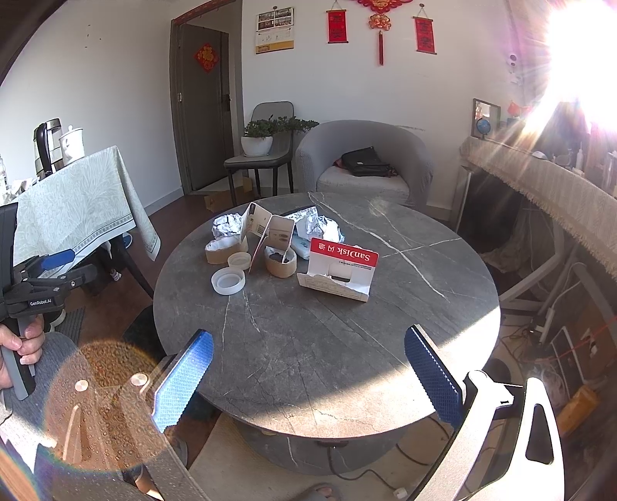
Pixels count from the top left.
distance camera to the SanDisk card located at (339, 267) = 0.263 m.
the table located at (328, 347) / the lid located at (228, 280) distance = 0.144 m.
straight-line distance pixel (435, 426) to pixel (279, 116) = 1.915 m.
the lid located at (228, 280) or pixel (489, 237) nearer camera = The lid located at (228, 280).
